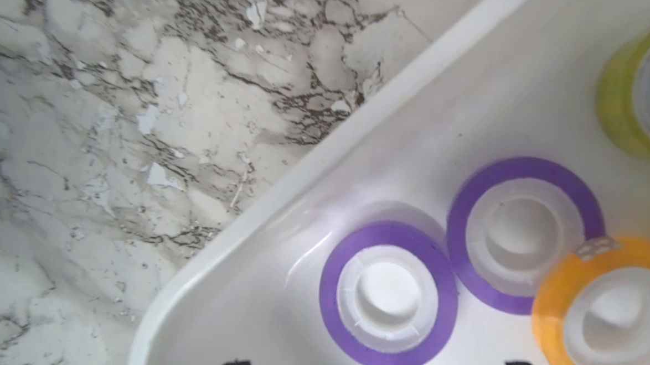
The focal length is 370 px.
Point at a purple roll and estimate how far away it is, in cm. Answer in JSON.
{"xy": [387, 233], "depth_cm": 14.1}
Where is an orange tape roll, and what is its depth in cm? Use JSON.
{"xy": [619, 300], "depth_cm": 13.0}
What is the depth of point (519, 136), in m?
0.132
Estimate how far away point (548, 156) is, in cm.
13.0
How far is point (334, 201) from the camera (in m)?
0.147
